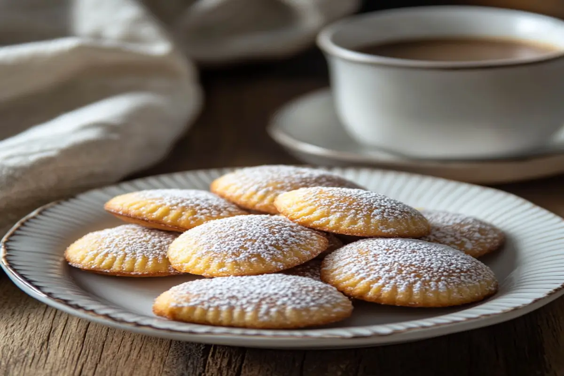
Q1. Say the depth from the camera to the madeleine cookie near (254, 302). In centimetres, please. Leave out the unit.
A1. 36.0

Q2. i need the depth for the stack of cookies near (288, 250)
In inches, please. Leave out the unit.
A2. 15.5

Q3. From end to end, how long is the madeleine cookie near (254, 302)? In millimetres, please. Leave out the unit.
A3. 69

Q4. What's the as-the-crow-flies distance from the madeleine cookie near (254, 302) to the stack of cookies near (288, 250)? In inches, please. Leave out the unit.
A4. 1.5

